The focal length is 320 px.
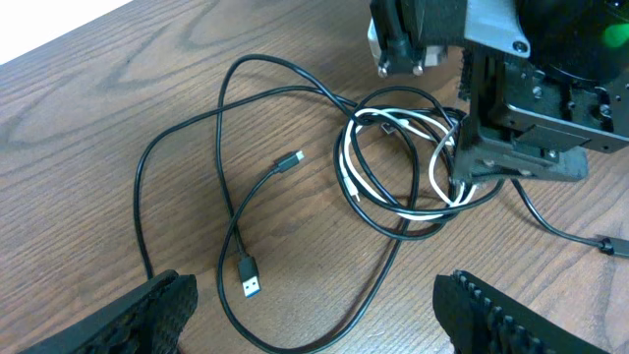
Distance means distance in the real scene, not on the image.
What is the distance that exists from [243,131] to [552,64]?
24.7 centimetres

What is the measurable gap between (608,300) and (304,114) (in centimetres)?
30.3

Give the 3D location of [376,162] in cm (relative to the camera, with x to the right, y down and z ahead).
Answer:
(5.6, -1.4, 30.1)

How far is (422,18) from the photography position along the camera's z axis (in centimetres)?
15.1

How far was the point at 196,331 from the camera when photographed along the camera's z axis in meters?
0.243

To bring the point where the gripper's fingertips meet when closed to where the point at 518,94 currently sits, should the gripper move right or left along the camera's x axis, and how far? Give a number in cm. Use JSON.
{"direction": "right", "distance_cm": 9.3}

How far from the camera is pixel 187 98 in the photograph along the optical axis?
1.075 ft

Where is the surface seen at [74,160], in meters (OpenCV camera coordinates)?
(-0.230, -0.016, 0.299)

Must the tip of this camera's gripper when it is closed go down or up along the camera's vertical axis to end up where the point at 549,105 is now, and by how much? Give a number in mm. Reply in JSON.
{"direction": "up", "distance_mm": 66}

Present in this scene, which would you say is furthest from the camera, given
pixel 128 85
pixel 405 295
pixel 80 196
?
pixel 128 85

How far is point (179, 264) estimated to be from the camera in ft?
0.861

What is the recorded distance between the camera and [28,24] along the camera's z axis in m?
0.335

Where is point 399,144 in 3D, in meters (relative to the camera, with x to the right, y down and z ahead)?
(0.080, -0.032, 0.309)

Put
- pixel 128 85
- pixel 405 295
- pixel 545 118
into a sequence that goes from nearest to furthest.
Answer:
pixel 545 118 → pixel 405 295 → pixel 128 85

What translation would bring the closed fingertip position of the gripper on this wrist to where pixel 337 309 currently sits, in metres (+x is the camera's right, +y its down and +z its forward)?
(0.017, 0.070, 0.155)

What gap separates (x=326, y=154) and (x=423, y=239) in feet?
0.375

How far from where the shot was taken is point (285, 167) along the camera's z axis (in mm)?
294

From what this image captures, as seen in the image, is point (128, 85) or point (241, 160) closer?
point (241, 160)

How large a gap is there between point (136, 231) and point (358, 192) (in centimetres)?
19.5

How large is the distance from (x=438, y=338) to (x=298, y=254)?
12.6cm

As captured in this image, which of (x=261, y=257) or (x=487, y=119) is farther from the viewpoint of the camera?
(x=261, y=257)

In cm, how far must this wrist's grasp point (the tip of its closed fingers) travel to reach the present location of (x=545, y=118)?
12.9

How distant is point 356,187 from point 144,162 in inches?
7.81

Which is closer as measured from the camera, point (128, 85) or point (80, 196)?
point (80, 196)

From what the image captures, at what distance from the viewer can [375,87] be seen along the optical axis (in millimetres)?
336

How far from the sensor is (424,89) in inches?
13.19

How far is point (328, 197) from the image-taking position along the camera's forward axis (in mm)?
287
